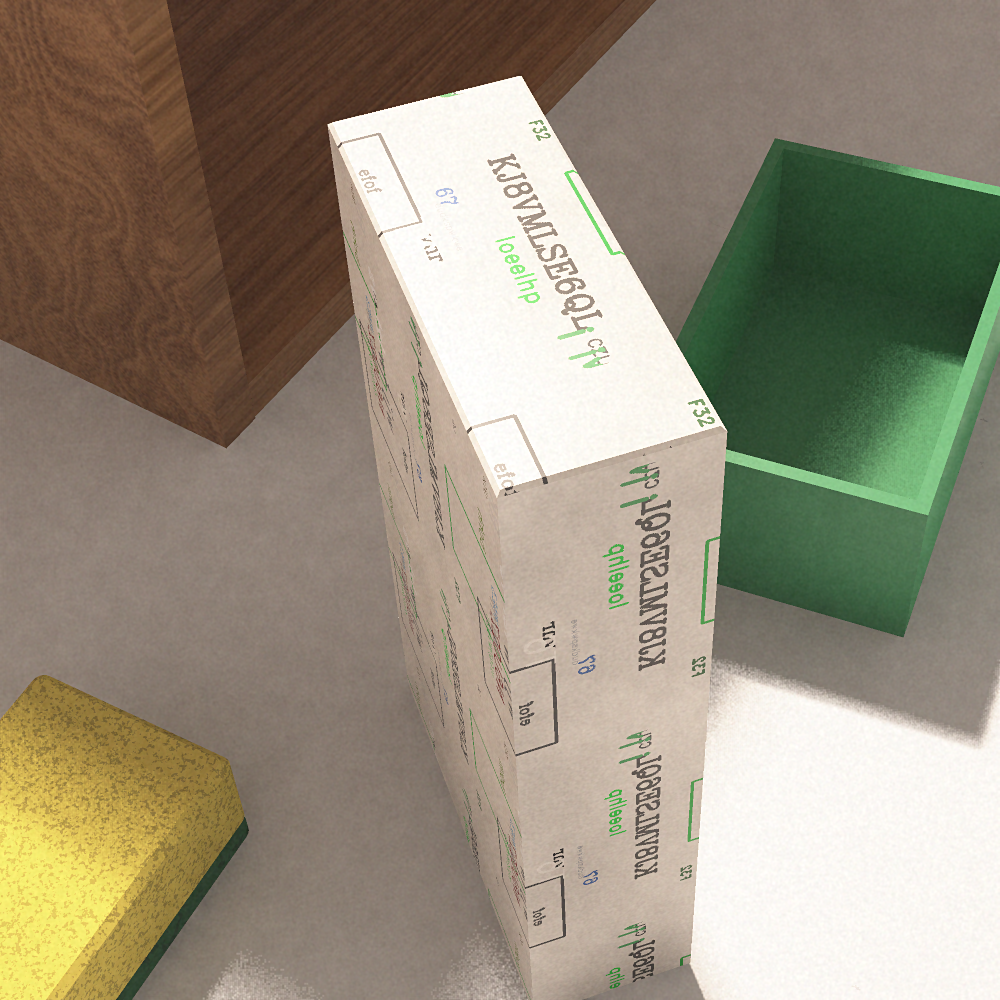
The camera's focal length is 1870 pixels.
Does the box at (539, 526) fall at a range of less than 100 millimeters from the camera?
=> no
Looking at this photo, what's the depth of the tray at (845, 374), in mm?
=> 534 millimeters
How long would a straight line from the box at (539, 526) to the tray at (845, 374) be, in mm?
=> 265 millimeters
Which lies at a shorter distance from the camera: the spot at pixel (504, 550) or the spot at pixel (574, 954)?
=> the spot at pixel (504, 550)
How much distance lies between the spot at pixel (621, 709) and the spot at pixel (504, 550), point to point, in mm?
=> 58 millimeters
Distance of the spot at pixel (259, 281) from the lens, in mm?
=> 555 millimeters
